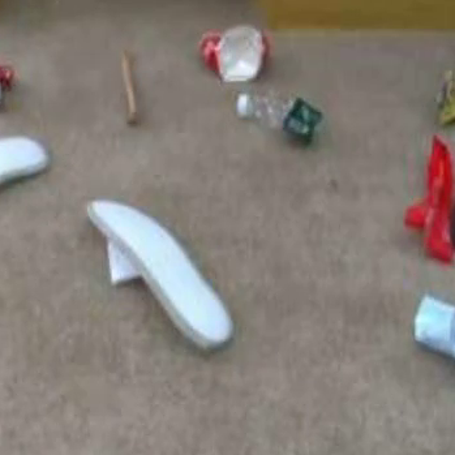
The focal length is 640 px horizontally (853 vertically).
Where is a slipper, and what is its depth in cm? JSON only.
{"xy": [146, 253], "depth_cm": 79.4}
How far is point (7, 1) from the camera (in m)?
1.523
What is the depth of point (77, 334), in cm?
75.4
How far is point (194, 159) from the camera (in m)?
1.035
